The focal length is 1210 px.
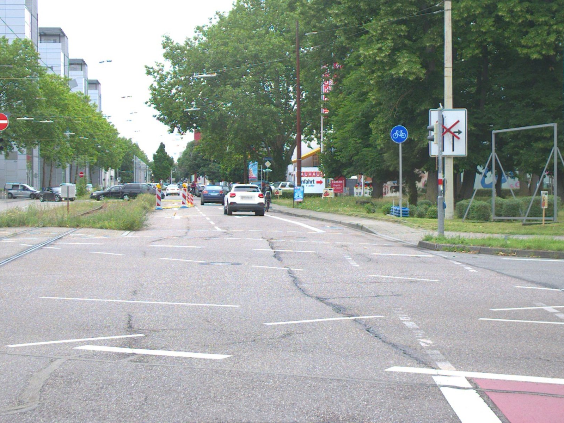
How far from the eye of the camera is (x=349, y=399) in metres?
8.57

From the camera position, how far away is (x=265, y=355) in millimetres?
10791

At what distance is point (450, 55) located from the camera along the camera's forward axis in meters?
70.9

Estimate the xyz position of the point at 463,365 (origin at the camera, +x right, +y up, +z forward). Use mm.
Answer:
(1540, -1295, 10263)

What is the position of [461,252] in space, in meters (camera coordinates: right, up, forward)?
(4.09, -0.93, 27.64)

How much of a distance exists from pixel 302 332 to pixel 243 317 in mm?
1437

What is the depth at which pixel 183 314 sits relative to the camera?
14.1m

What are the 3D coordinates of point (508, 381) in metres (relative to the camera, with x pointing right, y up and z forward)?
(1.74, -1.30, 9.32)

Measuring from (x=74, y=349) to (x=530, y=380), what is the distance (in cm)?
417

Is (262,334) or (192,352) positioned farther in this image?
(262,334)

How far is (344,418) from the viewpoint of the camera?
798 cm

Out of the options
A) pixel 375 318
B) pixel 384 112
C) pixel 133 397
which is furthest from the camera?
pixel 384 112

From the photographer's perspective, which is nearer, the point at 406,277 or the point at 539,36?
the point at 406,277

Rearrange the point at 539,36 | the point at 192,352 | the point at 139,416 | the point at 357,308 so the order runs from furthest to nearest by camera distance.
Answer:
the point at 539,36, the point at 357,308, the point at 192,352, the point at 139,416

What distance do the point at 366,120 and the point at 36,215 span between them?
86.7 ft

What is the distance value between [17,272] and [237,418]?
13678 mm

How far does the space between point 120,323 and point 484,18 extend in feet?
153

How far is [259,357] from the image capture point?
1060 centimetres

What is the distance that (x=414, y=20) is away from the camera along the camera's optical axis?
6152cm

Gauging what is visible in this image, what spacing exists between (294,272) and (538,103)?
44.6 m

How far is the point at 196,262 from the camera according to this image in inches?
920

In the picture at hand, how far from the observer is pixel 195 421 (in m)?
7.76

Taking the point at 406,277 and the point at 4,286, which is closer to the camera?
the point at 4,286
